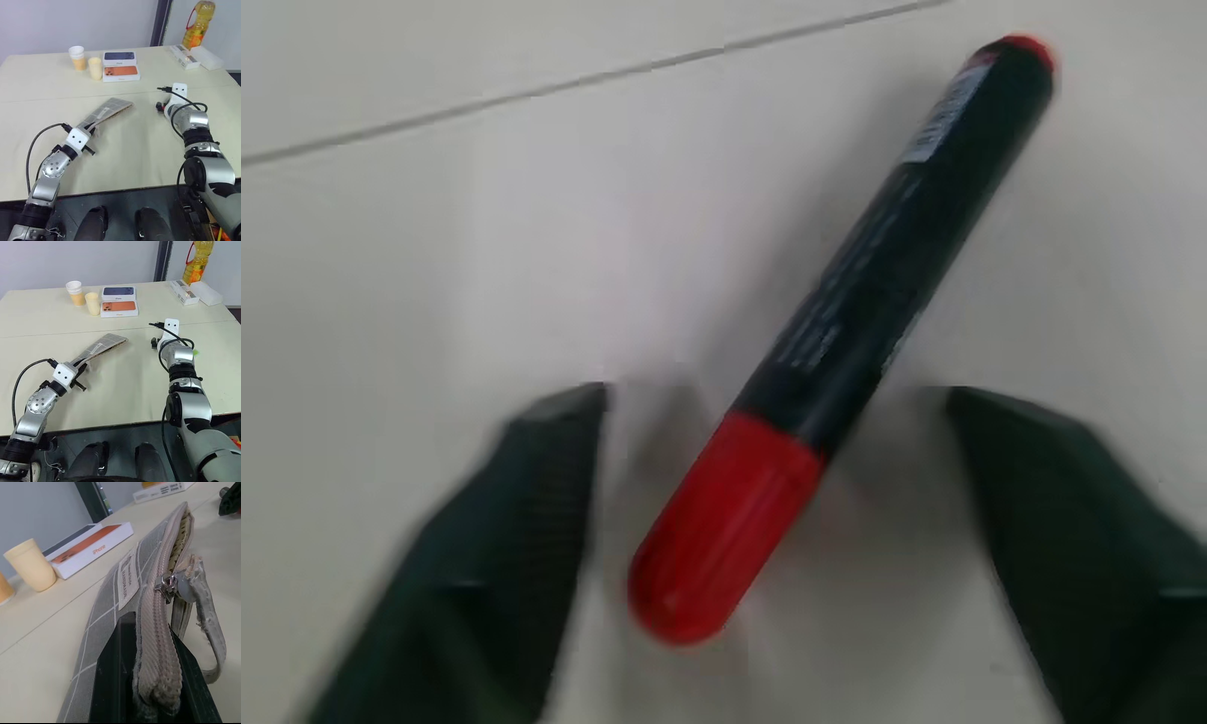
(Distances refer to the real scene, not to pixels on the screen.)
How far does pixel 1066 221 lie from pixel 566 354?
0.095 metres

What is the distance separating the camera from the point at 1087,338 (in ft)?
0.333

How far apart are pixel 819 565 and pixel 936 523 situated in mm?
19

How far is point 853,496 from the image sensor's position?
9.6 centimetres

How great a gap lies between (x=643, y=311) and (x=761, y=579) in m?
0.050

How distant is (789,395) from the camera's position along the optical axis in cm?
8.7

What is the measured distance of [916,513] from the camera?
9.4cm

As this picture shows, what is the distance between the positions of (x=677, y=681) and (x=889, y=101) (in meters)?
0.117

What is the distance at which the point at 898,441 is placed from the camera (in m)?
0.100

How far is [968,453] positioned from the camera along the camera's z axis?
9.2 centimetres

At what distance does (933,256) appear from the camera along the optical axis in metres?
0.098

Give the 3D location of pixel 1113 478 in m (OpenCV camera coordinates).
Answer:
(0.045, 0.013, 0.067)

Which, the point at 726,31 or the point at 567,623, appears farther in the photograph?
the point at 726,31

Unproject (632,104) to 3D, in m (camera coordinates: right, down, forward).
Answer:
(-0.019, -0.057, 0.131)

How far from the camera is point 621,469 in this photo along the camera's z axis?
100mm

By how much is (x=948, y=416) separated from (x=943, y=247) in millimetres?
28

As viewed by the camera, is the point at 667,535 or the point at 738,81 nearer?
the point at 667,535

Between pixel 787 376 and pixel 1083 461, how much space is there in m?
0.039

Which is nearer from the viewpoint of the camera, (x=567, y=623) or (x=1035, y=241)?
(x=567, y=623)

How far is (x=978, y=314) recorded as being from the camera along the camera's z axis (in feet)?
0.347

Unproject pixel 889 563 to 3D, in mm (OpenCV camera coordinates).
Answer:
(26, 30, 90)
